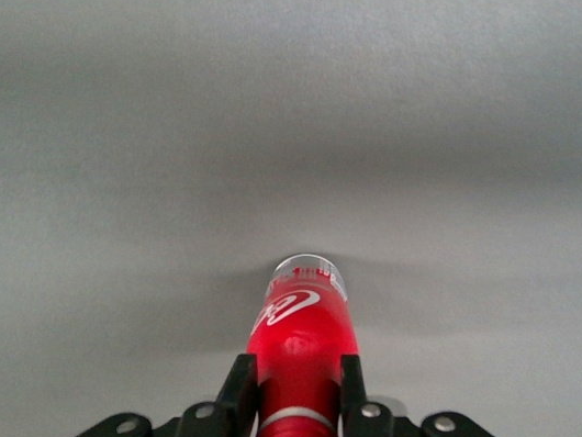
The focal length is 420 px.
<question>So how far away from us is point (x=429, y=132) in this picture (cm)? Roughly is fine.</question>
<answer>Approximately 28 centimeters.</answer>
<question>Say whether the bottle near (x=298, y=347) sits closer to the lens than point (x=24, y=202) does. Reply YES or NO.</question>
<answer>YES.</answer>
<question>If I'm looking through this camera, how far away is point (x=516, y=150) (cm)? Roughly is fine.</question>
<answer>The camera is 28 centimeters from point (x=516, y=150).</answer>
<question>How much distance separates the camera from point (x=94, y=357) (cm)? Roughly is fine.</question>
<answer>Approximately 31 centimeters.</answer>
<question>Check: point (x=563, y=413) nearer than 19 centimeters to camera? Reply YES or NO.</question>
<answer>NO.</answer>
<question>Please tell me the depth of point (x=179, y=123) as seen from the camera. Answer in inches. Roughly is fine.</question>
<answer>Roughly 11 inches from the viewpoint.</answer>
